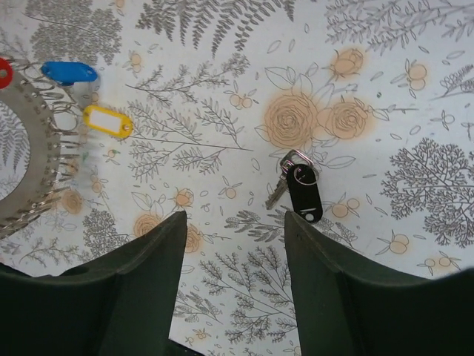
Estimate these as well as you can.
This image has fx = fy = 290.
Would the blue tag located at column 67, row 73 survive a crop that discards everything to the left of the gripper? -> no
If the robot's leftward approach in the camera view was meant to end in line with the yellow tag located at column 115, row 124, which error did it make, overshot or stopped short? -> stopped short
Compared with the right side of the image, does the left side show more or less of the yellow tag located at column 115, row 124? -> more
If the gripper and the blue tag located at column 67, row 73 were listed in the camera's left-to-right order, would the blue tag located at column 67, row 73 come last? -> no
